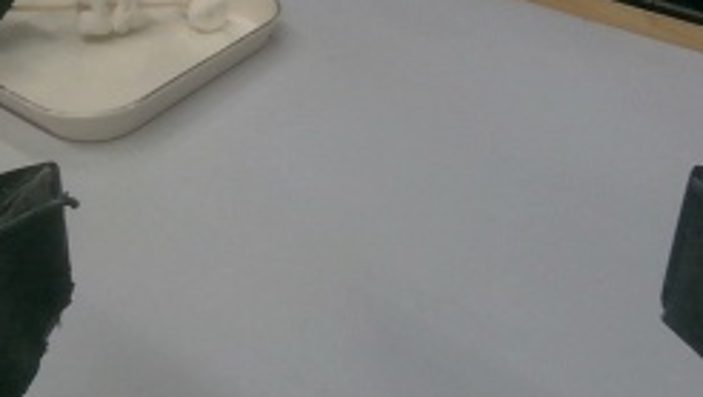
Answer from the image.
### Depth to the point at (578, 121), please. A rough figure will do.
31 centimetres

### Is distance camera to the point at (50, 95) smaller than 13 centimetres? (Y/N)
N

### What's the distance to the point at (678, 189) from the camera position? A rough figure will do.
28 centimetres

